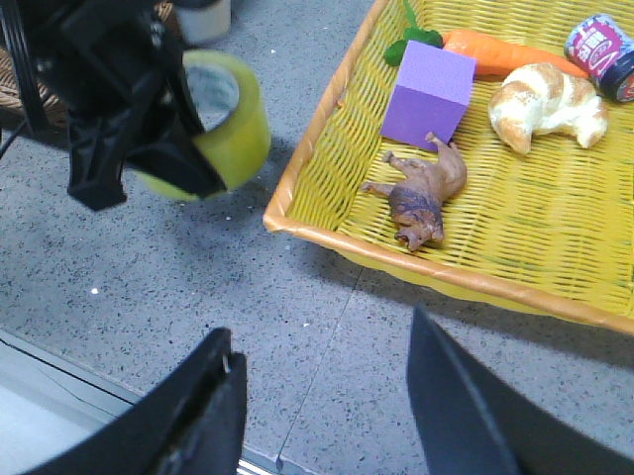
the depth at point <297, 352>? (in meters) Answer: 0.335 m
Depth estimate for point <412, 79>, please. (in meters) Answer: 0.392 m
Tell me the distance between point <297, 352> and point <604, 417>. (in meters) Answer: 0.198 m
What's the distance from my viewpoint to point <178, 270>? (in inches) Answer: 14.8 in
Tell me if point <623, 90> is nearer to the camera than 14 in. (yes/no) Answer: no
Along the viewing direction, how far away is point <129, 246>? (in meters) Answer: 0.388 m
